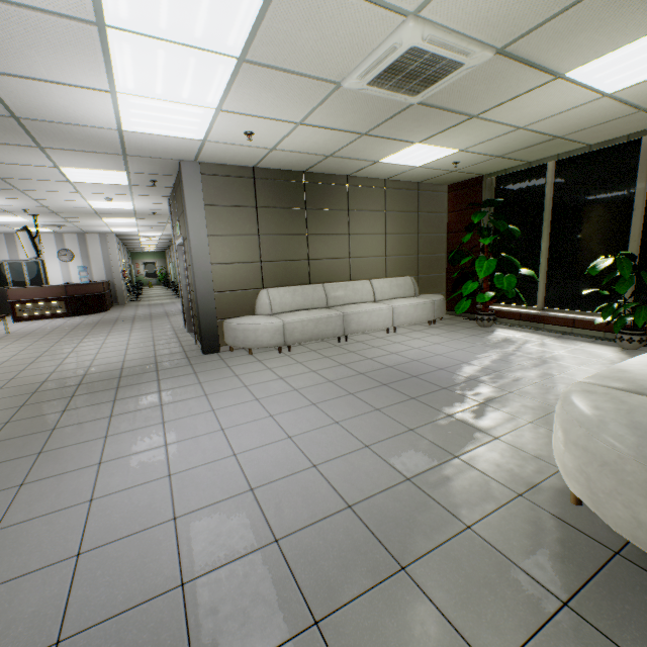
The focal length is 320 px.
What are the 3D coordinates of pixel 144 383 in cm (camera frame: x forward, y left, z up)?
(455, 252, -85)

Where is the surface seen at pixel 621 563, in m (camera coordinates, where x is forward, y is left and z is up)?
(1.63, -1.50, -1.21)

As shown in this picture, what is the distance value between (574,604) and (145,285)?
35.6 meters

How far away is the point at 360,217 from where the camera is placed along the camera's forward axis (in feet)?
23.1

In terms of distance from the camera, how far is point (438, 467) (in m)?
2.43

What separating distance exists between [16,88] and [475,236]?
796 centimetres

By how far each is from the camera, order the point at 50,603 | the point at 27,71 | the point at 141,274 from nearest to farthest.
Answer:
1. the point at 50,603
2. the point at 27,71
3. the point at 141,274

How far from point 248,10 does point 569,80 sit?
3.34 meters

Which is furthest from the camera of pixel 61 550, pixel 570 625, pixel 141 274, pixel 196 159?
pixel 141 274

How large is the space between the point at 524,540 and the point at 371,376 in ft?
8.80

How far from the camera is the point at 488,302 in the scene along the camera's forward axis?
6895 mm

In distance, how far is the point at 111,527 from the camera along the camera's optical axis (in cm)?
202

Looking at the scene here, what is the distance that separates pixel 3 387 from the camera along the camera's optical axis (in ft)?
15.3

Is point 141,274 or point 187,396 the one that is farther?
point 141,274

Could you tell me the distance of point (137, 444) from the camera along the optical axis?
297 cm

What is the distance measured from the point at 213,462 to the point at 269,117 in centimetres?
386

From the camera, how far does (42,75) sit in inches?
112

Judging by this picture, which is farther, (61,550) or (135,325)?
(135,325)

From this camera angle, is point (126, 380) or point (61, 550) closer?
point (61, 550)

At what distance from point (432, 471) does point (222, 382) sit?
3.00 m

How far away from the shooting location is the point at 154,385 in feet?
14.6

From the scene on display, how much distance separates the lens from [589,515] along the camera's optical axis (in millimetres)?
1932

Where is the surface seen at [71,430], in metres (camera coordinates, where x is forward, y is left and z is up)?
(3.30, 2.57, -1.09)
